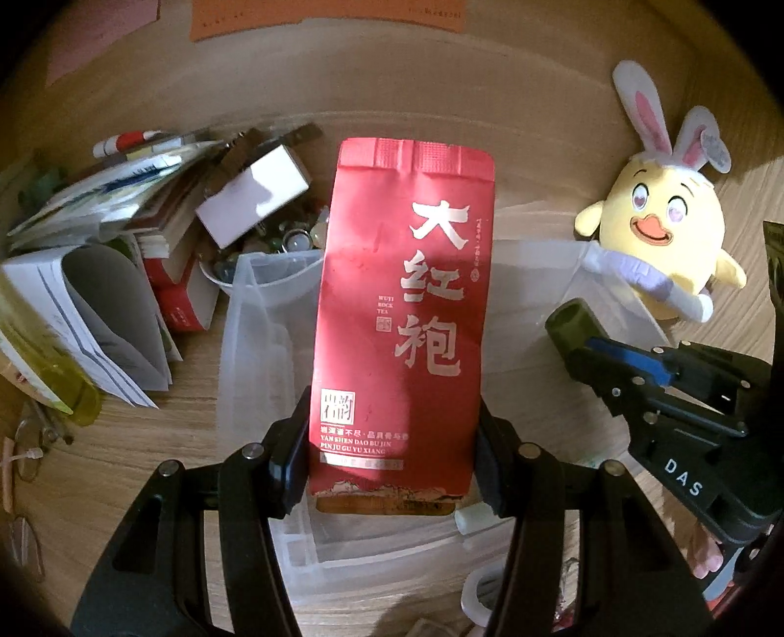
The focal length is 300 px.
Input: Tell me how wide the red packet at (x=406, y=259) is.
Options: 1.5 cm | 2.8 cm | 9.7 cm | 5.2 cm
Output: 5.2 cm
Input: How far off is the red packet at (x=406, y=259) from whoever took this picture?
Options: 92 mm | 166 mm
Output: 92 mm
